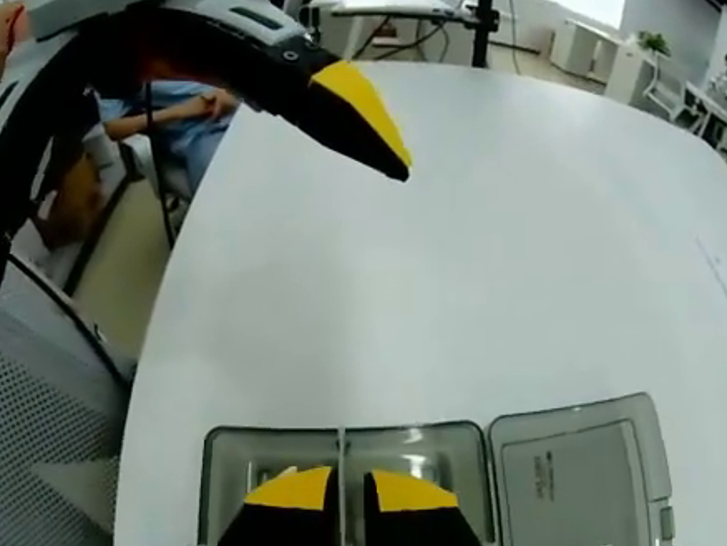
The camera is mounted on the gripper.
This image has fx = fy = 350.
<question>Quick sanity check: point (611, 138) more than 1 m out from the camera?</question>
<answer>No</answer>
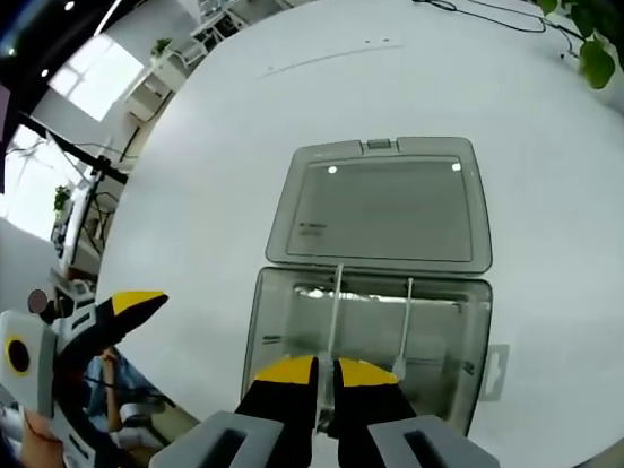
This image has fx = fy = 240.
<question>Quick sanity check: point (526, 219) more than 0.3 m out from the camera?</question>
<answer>No</answer>
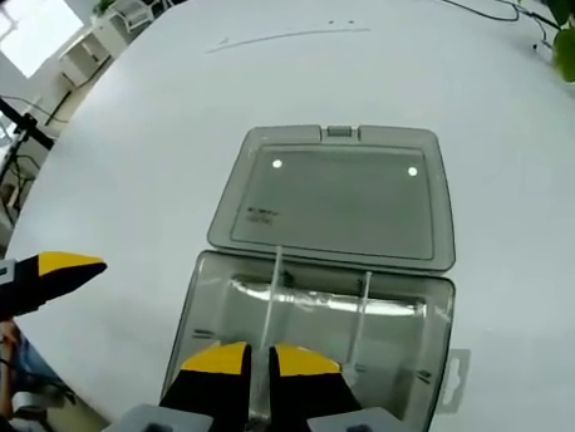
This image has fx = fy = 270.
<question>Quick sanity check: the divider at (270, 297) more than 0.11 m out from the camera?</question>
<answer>Yes</answer>
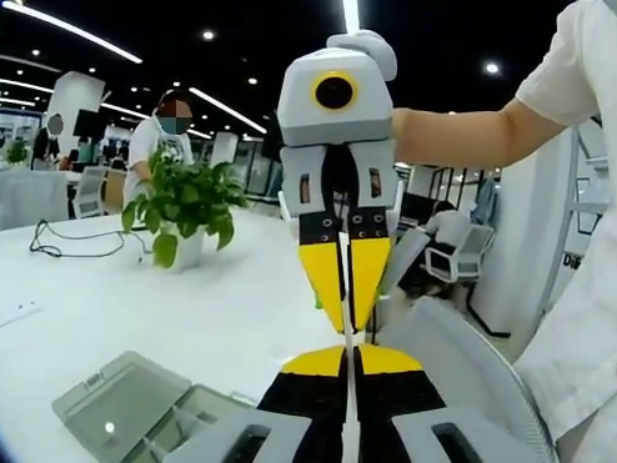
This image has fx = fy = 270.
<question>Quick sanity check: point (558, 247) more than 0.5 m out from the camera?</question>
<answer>Yes</answer>
